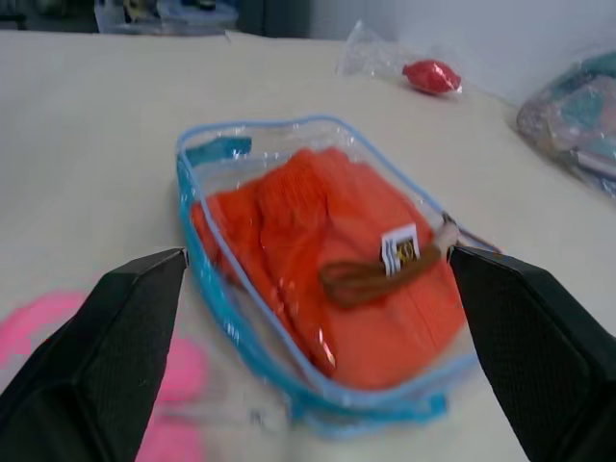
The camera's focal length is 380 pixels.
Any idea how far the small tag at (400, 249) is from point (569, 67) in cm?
~52.3 cm
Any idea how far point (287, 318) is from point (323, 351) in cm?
~2.7 cm
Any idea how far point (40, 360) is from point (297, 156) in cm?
~24.8 cm
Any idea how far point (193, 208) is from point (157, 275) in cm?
~16.1 cm
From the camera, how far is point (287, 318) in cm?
~19.8 cm
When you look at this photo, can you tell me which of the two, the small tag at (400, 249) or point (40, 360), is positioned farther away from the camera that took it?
The small tag at (400, 249)
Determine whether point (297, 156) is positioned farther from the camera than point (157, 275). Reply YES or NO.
YES
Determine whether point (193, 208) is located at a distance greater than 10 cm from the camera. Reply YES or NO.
YES
